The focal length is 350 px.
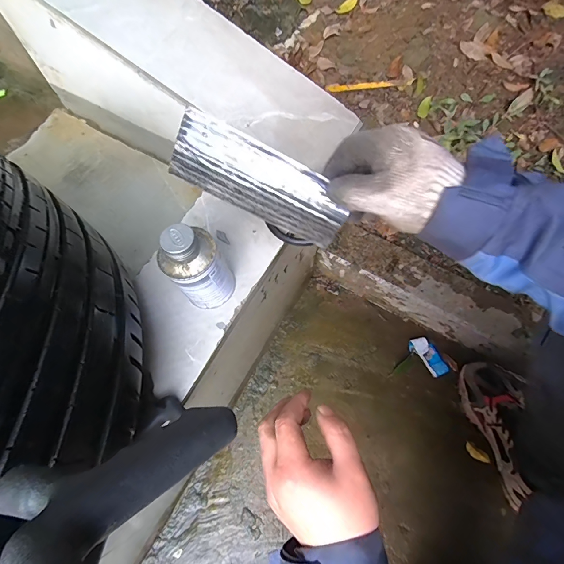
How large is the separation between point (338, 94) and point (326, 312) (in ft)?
1.738

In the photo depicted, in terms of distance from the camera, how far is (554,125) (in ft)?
2.617

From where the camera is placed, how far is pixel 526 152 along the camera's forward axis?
0.785m

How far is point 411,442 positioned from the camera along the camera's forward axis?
0.712 metres

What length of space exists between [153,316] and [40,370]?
8.26 inches

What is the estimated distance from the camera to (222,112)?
1.609ft

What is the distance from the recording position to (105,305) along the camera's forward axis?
0.317m

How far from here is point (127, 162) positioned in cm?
65.4

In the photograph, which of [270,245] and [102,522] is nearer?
[102,522]

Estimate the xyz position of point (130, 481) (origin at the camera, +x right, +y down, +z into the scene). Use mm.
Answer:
(-63, 83, 146)

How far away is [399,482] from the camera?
0.689 m

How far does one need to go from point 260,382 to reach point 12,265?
575mm

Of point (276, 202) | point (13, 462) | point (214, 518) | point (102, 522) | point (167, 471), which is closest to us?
point (102, 522)

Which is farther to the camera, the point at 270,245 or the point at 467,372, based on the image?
the point at 467,372

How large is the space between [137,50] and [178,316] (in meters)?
0.363

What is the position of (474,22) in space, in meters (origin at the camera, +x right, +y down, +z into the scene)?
(0.478, -0.643, 0.870)

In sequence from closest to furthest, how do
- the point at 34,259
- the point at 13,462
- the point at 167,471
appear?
the point at 167,471
the point at 13,462
the point at 34,259

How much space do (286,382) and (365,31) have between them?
0.881 metres

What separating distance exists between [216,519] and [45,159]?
73.9 cm

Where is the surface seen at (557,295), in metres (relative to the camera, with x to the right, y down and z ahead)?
(0.218, 0.011, 0.278)

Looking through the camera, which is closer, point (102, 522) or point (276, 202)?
point (102, 522)

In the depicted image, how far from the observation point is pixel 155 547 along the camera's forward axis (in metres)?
0.644

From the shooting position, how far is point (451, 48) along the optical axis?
865 mm
